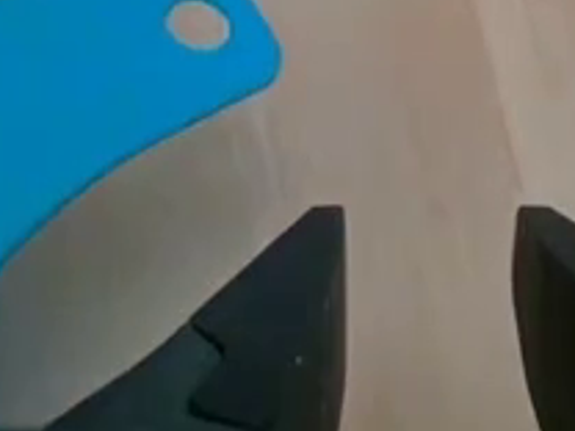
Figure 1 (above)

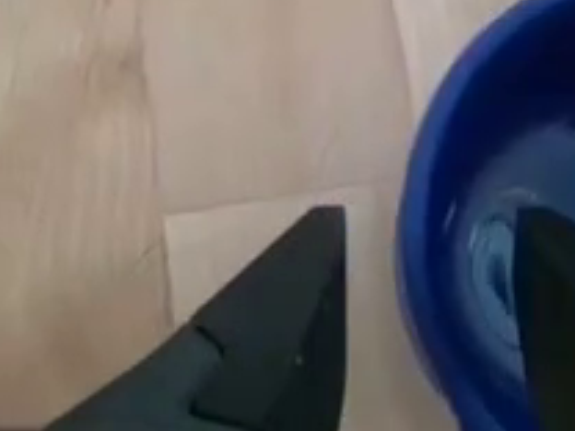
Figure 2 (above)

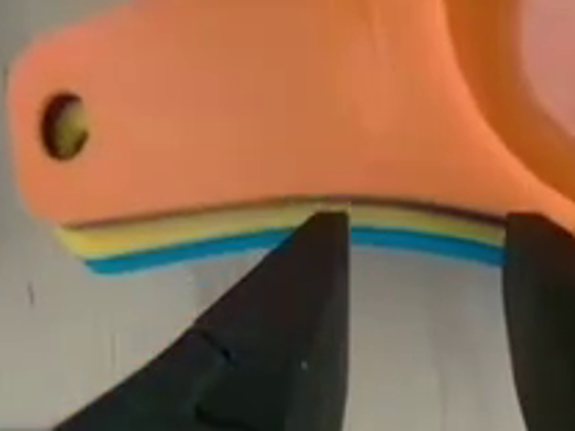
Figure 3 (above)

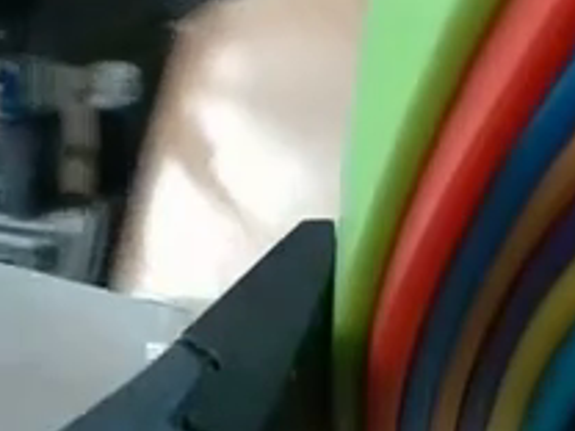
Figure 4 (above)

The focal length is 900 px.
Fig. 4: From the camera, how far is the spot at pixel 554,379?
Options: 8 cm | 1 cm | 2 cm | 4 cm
8 cm
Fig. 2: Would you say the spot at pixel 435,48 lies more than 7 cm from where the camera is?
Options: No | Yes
Yes
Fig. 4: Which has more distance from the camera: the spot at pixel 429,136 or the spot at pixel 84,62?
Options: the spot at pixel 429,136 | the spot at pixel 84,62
the spot at pixel 84,62
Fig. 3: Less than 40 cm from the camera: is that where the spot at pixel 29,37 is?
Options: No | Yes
Yes
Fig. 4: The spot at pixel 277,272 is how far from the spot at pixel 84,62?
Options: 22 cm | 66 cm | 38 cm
22 cm
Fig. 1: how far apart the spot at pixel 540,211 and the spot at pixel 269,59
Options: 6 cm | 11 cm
6 cm
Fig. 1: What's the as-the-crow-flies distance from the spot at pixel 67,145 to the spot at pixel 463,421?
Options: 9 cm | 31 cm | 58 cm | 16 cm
9 cm
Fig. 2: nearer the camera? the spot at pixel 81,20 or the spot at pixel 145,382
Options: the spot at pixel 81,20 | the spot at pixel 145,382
the spot at pixel 145,382
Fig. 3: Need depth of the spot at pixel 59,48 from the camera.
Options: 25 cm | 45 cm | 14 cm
14 cm
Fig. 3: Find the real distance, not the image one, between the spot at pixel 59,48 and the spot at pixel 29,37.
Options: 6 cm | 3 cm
6 cm
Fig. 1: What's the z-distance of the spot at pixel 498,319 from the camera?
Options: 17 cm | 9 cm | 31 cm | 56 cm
17 cm
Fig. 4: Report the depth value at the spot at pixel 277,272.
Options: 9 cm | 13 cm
9 cm
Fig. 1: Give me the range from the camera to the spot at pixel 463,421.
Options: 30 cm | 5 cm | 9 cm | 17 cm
17 cm
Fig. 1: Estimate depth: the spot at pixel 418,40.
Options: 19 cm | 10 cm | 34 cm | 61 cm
19 cm
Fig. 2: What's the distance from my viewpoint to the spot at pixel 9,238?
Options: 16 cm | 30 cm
16 cm
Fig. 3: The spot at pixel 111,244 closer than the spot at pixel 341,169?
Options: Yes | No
No
